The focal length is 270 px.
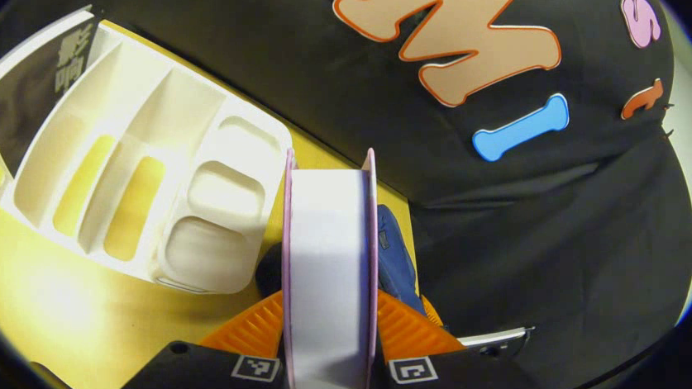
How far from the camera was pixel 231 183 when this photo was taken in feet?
0.934

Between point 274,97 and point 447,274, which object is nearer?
point 274,97

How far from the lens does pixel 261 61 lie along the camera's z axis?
40.7 centimetres

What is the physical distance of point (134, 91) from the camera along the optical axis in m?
0.243

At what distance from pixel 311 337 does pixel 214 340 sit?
0.040 meters

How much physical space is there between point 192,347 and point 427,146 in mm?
611

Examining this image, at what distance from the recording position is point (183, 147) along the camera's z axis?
365mm

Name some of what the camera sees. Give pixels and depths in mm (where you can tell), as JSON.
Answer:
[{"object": "white bookshelf", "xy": [136, 177], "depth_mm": 334}, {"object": "thick book", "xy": [328, 268], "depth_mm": 104}, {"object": "blue schoolbag", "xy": [394, 255]}, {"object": "yellow table", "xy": [54, 309]}]

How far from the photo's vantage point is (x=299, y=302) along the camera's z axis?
100 mm

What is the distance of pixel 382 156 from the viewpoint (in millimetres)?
660

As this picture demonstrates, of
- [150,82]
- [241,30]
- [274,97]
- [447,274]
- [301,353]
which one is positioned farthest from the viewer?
[447,274]

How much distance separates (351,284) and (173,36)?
1.823 feet

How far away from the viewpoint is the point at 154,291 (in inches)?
11.62

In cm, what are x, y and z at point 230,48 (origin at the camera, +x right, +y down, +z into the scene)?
(-20.7, -29.8, 37.5)

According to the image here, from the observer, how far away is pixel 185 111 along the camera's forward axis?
0.973 feet

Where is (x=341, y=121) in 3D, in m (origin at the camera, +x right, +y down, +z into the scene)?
(-0.010, -0.184, 0.568)

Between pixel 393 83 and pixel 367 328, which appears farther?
pixel 393 83

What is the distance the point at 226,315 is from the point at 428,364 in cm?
41.9
